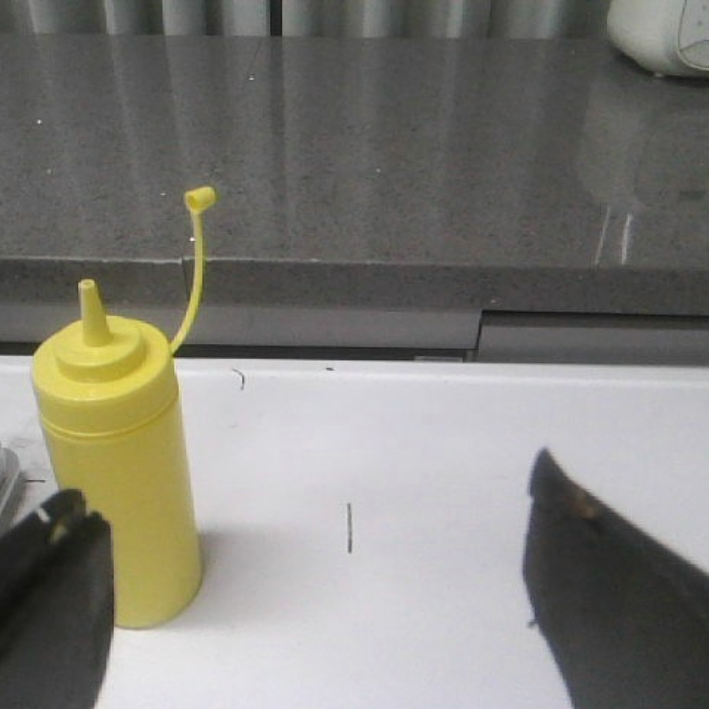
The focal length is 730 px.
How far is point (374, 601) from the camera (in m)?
0.406
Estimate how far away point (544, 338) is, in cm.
57.1
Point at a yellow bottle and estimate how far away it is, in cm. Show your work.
Pixel: (104, 372)
Opposite edges: (39, 402), (179, 408)
Size in the image = √((179 − 39)² + (408 − 402)²) = 140 px
Actual size ≈ 6.0 cm
Distance from the camera = focal length × actual size / size in the image = 730 × 6.0 / 140 = 31.3 cm
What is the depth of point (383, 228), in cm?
56.2
